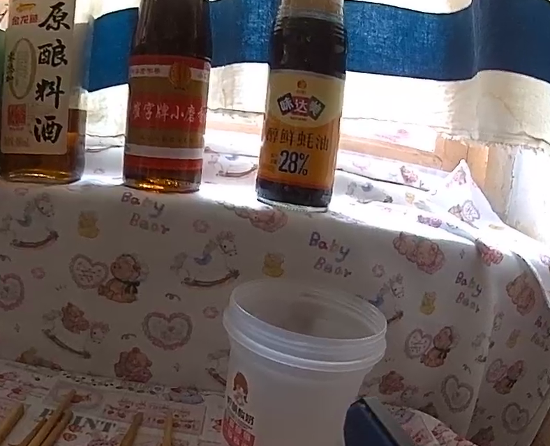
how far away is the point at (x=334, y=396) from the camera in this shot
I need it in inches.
8.5 in.
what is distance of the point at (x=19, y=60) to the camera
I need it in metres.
0.269 m.
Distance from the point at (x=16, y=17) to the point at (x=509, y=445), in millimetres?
588 mm.
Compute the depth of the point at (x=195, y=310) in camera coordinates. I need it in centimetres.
30.1 cm.
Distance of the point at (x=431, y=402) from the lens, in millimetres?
345 mm.
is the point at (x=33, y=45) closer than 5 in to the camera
No.
